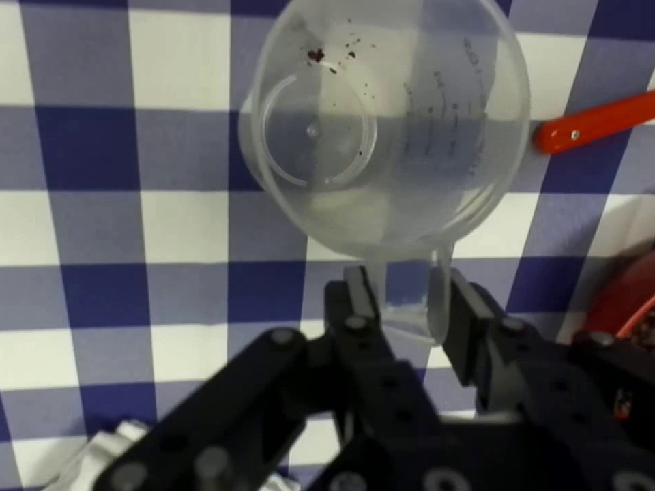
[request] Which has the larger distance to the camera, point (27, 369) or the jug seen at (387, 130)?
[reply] point (27, 369)
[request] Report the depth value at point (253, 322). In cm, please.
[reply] 28.6 cm
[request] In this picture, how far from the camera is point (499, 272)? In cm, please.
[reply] 30.3 cm
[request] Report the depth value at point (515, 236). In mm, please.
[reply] 293 mm
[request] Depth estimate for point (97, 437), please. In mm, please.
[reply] 299 mm
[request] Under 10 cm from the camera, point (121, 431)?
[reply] no
